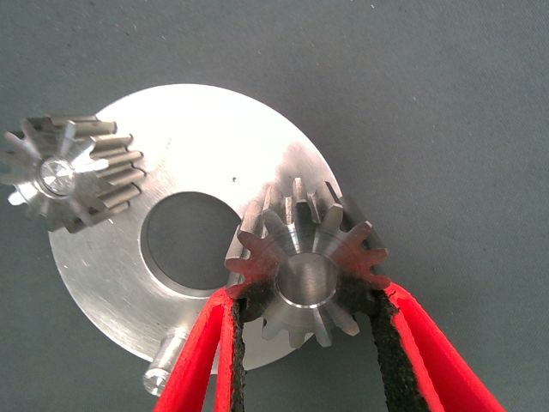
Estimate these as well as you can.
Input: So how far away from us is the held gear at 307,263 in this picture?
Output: 8.2 cm
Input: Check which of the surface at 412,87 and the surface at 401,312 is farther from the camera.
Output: the surface at 412,87
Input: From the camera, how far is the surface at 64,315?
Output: 16.9 cm
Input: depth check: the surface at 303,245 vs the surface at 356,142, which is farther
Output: the surface at 356,142
